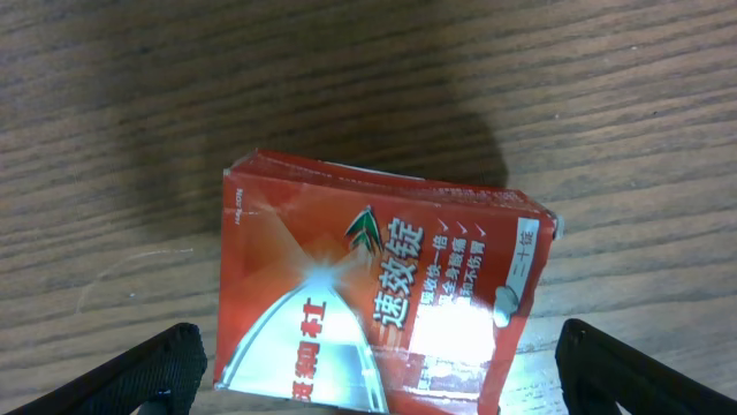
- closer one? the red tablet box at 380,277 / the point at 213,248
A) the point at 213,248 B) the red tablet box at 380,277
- B
